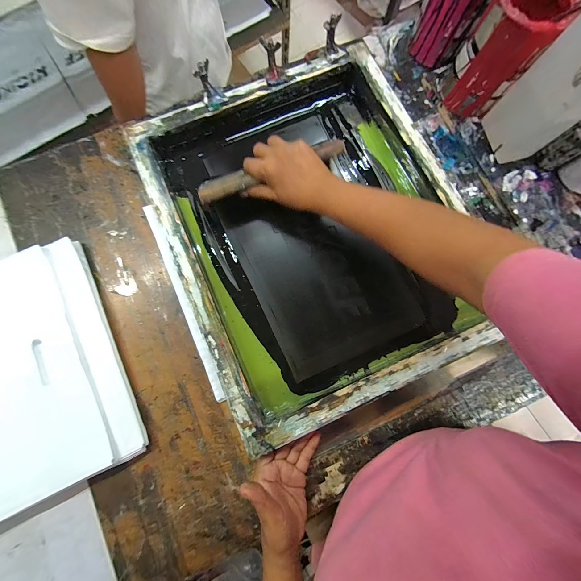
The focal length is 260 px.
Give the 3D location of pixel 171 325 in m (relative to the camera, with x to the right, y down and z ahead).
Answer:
(-0.201, 0.060, 0.429)

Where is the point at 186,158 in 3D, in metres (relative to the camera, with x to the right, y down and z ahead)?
(-0.187, -0.236, 0.457)

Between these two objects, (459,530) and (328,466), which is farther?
(328,466)

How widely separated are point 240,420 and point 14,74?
1.404 m

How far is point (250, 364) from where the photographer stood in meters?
0.399

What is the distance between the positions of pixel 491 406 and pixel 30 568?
718 mm

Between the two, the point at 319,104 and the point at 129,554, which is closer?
the point at 129,554

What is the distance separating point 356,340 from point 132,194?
1.552ft

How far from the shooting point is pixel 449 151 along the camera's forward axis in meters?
0.480

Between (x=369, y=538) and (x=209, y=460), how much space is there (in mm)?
254

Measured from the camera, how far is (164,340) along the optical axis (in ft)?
1.391

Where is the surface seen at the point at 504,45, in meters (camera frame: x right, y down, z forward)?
(0.307, -0.350, 0.365)

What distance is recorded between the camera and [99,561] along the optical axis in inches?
14.51

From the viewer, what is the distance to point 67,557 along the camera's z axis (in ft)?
1.190

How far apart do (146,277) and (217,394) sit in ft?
0.761

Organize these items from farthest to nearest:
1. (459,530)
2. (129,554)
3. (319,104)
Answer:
1. (319,104)
2. (129,554)
3. (459,530)

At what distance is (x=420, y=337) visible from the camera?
413mm

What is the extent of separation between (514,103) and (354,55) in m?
0.280

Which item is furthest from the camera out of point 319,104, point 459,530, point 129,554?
point 319,104

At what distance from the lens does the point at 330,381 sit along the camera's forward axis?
1.305 feet

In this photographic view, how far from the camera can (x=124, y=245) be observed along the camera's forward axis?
0.452 meters

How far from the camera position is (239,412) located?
1.152ft

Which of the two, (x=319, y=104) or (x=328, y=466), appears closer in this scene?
(x=328, y=466)
